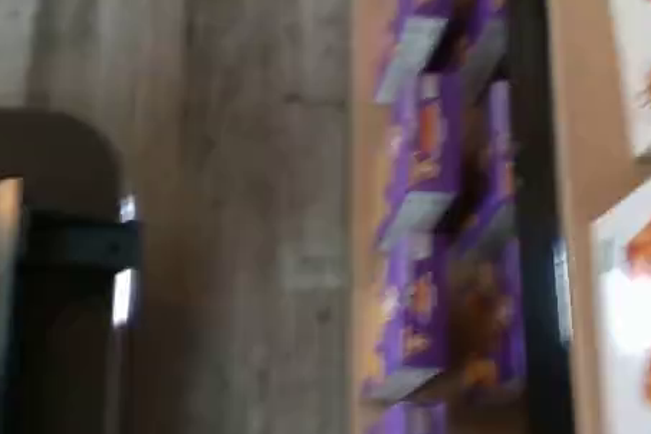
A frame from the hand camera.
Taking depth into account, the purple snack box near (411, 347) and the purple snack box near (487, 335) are 14.3 cm apart.
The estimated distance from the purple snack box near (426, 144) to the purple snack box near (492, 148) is 8.3 cm.
